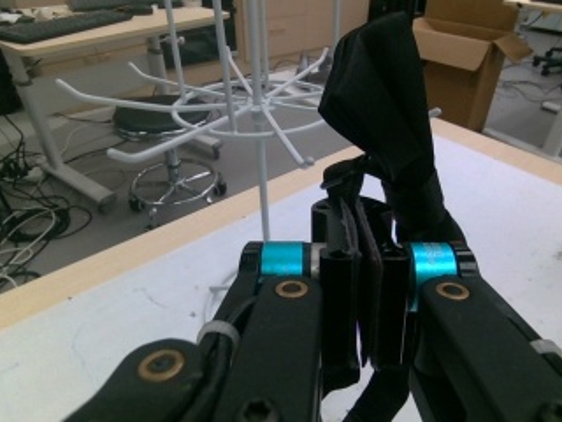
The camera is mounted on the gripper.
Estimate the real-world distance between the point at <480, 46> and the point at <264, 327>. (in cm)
211.8 centimeters.
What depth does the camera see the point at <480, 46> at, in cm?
176.2 centimeters.
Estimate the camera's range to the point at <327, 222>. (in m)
0.102 meters.
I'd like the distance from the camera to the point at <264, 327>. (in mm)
63 millimeters.
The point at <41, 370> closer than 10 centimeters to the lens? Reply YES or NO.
NO.
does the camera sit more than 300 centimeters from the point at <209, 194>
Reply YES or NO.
NO.
